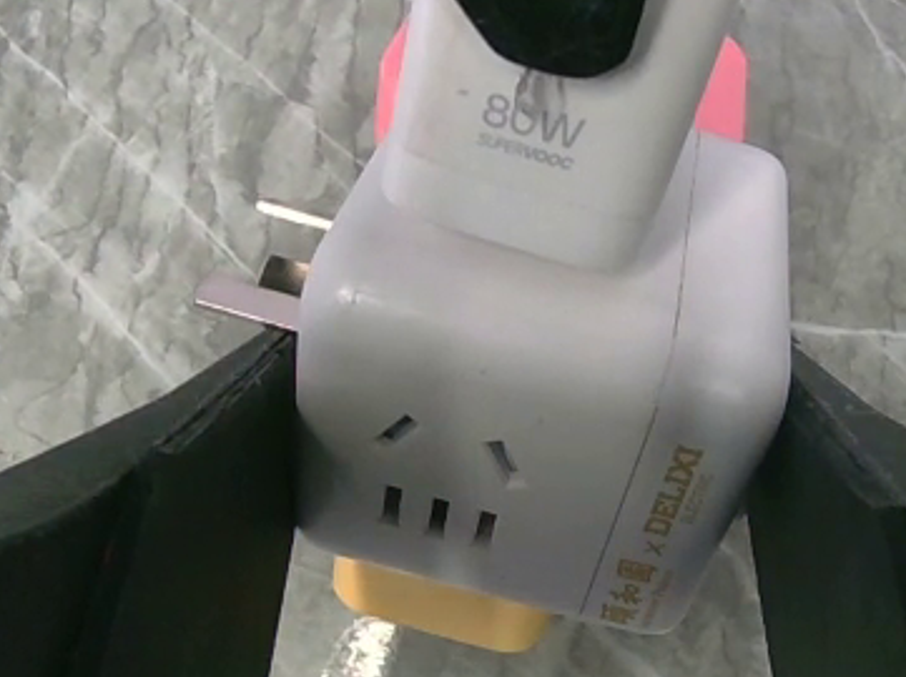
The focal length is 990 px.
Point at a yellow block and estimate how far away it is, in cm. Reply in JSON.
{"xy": [470, 618], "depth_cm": 15.5}
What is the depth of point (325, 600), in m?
0.200
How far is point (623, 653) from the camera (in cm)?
19.5
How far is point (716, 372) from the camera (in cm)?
11.0
